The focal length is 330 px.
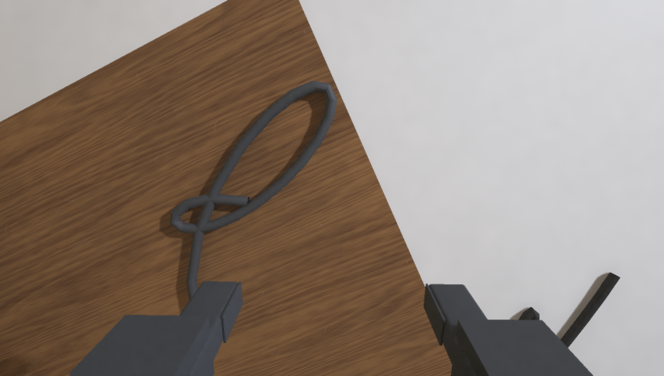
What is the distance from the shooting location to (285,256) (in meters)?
0.221

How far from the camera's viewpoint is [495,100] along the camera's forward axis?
197mm

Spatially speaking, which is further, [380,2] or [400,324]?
[400,324]

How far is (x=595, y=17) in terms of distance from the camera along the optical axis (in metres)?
0.186

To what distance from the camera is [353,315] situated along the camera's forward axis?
23.3 centimetres

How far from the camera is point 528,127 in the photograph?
0.201 m

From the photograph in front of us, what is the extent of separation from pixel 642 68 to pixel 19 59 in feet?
1.178

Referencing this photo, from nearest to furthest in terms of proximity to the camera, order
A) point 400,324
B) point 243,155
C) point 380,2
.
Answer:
point 380,2, point 243,155, point 400,324

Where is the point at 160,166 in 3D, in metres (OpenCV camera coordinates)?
(-0.106, -0.013, 0.206)

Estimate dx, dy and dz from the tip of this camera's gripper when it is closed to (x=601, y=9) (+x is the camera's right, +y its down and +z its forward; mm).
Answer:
(149, -138, 62)

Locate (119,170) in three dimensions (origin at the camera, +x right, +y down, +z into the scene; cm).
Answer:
(-13.2, -1.1, 20.7)

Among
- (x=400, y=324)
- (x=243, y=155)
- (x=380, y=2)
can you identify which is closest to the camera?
(x=380, y=2)

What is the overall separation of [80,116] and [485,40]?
24.0 centimetres

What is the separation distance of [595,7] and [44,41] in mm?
310

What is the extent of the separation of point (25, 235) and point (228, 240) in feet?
0.434

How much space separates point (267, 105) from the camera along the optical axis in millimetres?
197

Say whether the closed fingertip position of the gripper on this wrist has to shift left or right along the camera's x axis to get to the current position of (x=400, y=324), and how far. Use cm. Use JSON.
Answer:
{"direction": "right", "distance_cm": 4.8}

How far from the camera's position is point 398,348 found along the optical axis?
0.786ft

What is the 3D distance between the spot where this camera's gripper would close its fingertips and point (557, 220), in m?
0.174

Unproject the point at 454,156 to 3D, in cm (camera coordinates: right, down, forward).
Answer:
(7.6, -2.0, 20.6)

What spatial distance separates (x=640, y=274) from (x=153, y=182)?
0.328 m

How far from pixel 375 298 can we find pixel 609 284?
0.510 feet

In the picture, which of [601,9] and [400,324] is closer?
[601,9]

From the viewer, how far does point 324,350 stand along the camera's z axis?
0.787 feet

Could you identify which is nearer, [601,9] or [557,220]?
[601,9]

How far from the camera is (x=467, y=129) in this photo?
0.661ft
